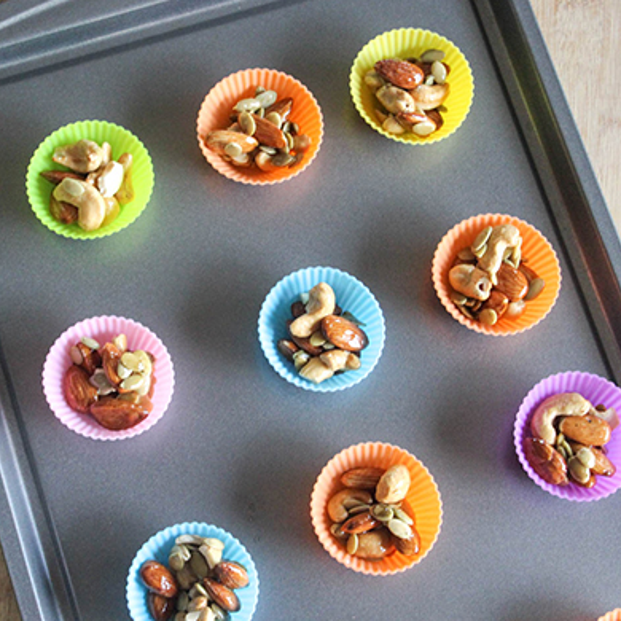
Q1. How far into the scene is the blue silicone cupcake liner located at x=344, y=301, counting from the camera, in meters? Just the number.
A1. 0.529

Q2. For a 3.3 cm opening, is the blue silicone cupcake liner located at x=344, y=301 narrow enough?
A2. No.

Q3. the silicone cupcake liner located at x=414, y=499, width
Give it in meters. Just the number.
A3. 0.054

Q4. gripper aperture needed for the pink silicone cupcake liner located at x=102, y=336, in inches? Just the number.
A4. 2.1

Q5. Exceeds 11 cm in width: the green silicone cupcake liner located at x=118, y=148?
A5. No.

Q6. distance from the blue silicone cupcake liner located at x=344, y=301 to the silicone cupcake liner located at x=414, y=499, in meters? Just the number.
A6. 0.087

